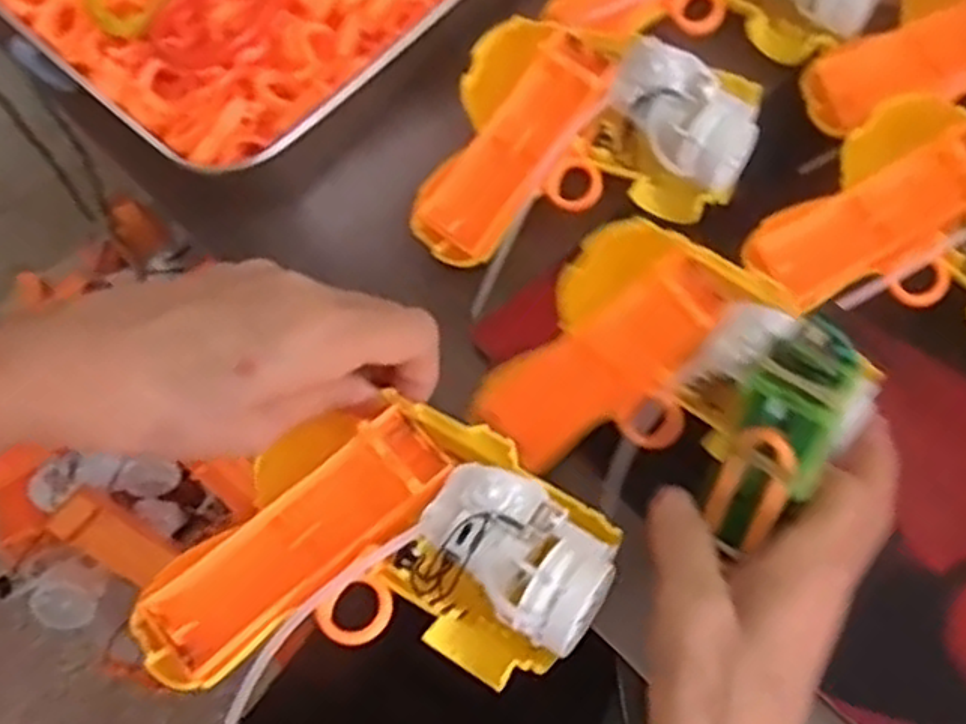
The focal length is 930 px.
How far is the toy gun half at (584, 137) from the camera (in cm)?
41.1
